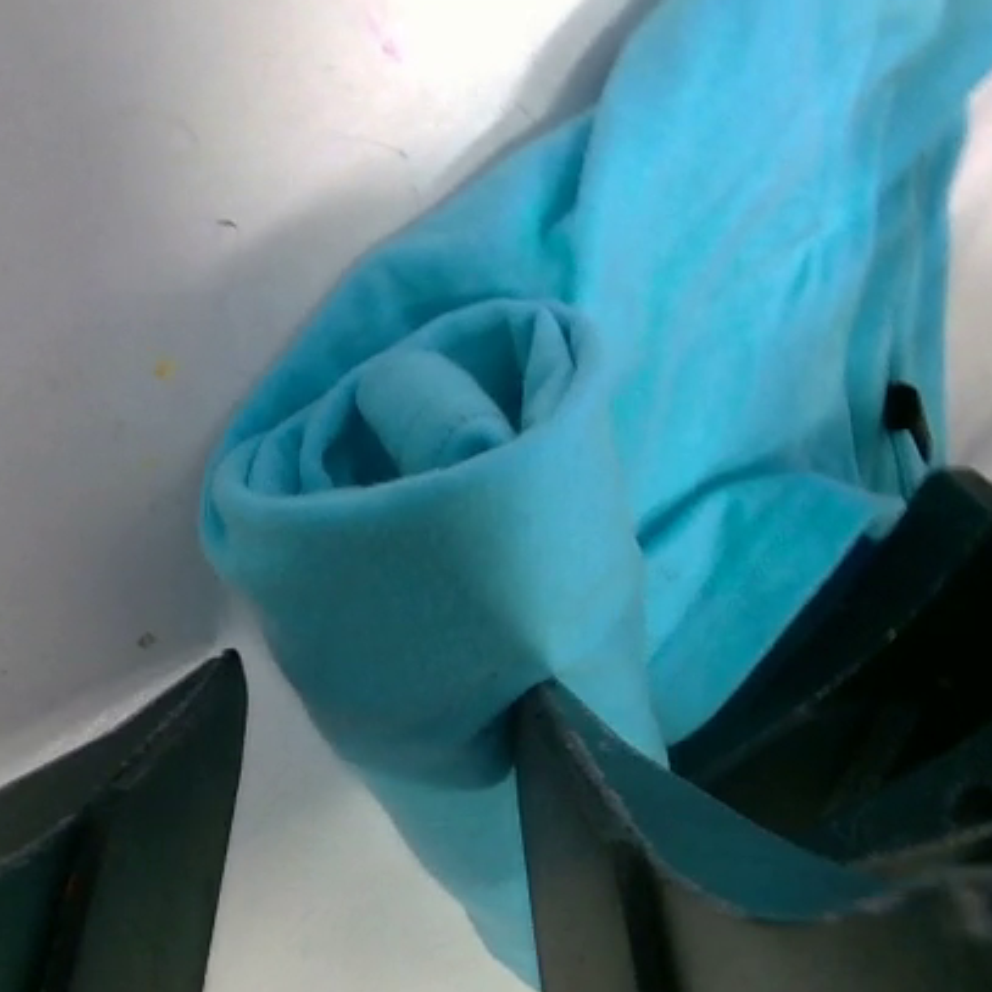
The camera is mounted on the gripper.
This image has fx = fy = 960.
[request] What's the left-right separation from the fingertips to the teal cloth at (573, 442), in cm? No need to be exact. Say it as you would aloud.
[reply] right: three centimetres
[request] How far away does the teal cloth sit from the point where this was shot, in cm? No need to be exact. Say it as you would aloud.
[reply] thirteen centimetres
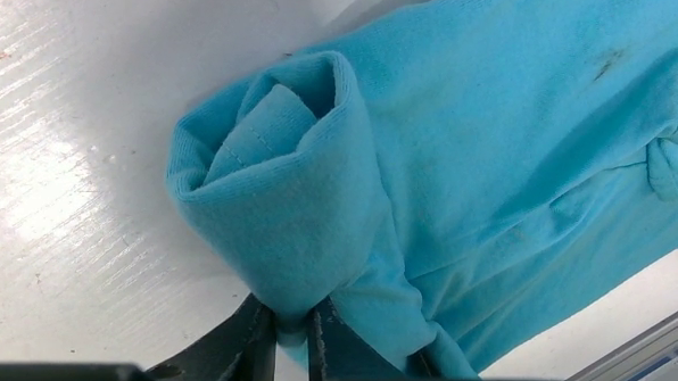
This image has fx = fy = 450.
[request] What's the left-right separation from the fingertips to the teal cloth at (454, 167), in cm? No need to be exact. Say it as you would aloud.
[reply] right: six centimetres
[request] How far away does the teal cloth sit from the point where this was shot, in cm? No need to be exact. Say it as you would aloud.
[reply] sixteen centimetres
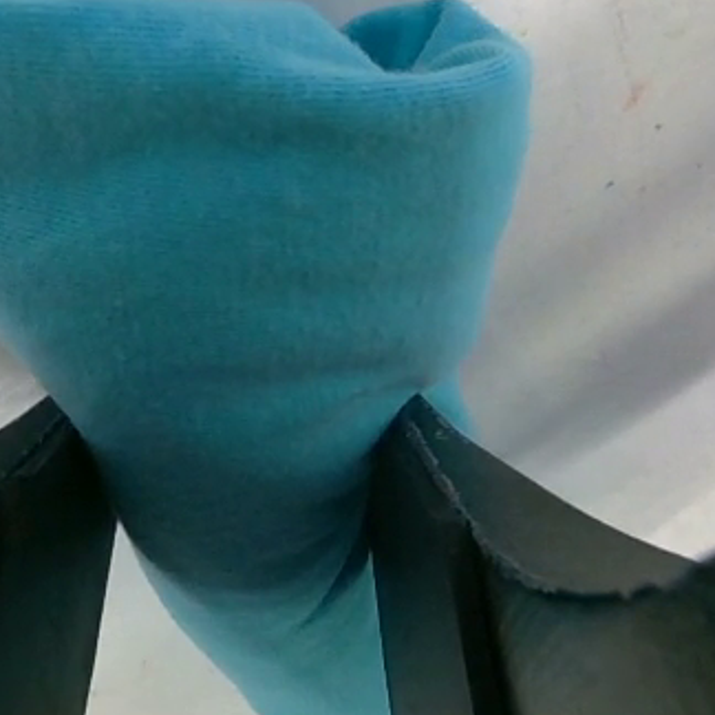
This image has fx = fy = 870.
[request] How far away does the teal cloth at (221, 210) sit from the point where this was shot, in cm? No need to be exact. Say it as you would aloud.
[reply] nine centimetres
